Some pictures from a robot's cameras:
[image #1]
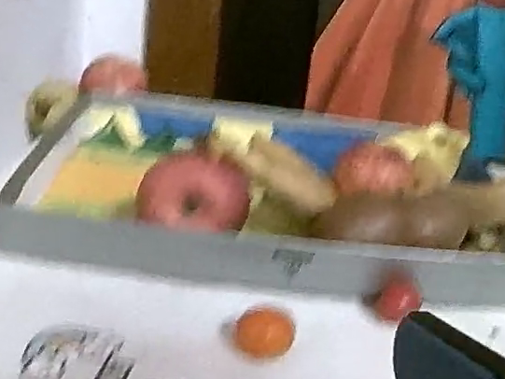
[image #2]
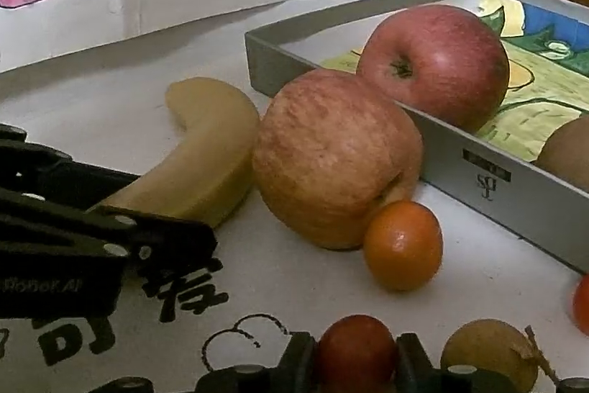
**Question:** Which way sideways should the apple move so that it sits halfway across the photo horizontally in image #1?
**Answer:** right

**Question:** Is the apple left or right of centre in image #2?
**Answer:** right

